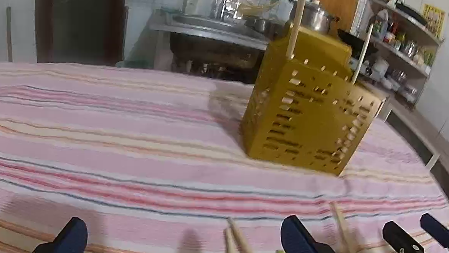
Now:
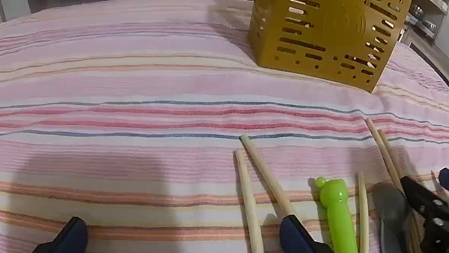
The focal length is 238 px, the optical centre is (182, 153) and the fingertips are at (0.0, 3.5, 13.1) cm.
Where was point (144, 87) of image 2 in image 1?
[158, 170]
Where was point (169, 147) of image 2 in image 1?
[179, 223]
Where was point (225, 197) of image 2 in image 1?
out of view
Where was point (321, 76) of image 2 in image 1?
[296, 165]
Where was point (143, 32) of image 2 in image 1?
[156, 115]
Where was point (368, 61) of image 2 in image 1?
[337, 153]
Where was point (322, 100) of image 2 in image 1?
[294, 189]
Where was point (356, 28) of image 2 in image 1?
[329, 130]
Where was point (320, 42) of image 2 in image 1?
[298, 141]
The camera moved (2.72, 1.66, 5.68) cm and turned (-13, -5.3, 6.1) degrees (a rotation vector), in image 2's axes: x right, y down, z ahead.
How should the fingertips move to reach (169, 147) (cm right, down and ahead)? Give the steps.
Same point in image 1: (179, 223)
Lens distortion: small
Without the rotation = (179, 223) rotated by (13, 5.3, -6.1) degrees = (205, 166)
Disparity in x = 205 - 169 = 36 px
Pixels from centre = 205 - 182 = 23 px
Depth = (focal length * move right - pixels from centre * move ahead) / disparity = (238 * 2.72 - 23 * 5.68) / 36 = (647.36 - 130.64) / 36 = 516.72 / 36 = 14.4 cm
Right of the camera = (x - centre x) * depth / focal length = (169 - 182) * 14.4 / 238 = -0.8 cm
Down from the camera = (y - centre y) * depth / focal length = (147 - 153) * 14.4 / 238 = -0.4 cm
From the fingertips = (right, down, depth) - fingertips = (-0.8, -0.4, 14.4) - (0.0, 3.5, 13.1) = (-0.8, -3.9, 1.3) cm
Between the fingers? no
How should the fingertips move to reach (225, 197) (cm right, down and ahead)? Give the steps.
Same point in image 1: out of view, so can't triangulate
Estimated depth ≈ 12.3 cm
Right of the camera = (x - centre x) * depth / focal length = (225 - 182) * 12.3 / 238 = 2.2 cm
Down from the camera = (y - centre y) * depth / focal length = (197 - 153) * 12.3 / 238 = 2.3 cm
From the fingertips = (right, down, depth) - fingertips = (2.2, 2.3, 12.3) - (0.0, 3.5, 13.1) = (2.2, -1.2, -0.8) cm
Between the fingers? maybe
